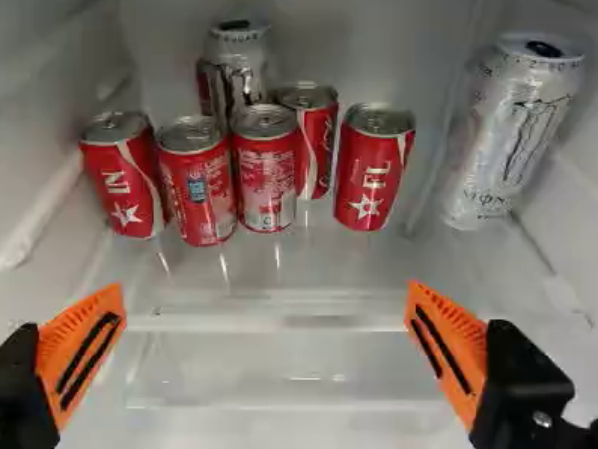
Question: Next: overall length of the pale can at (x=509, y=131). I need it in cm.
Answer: ~15.1 centimeters

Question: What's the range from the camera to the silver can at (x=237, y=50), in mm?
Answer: ~286 millimeters

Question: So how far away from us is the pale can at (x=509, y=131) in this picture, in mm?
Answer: ~255 millimeters

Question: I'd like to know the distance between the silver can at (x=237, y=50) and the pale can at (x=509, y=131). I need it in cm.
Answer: ~21.2 centimeters

